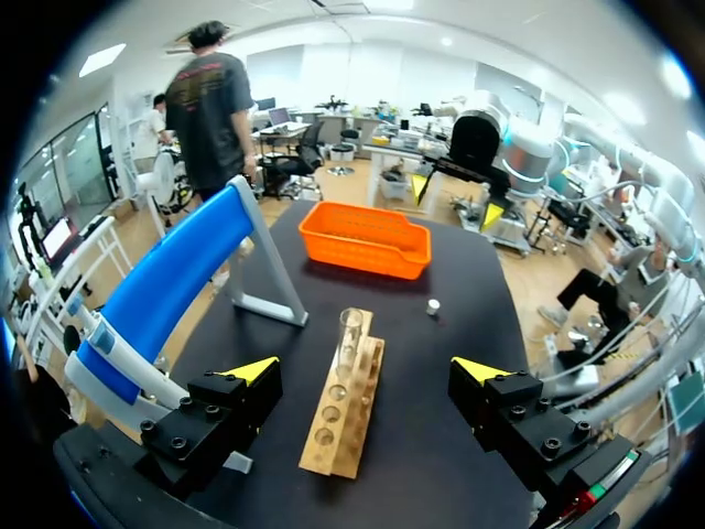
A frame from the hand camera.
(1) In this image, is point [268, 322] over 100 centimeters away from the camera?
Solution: No
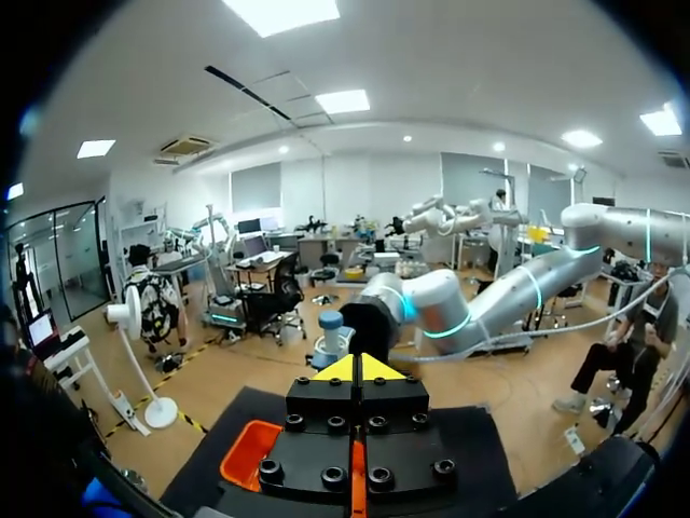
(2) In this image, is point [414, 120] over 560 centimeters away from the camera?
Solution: No
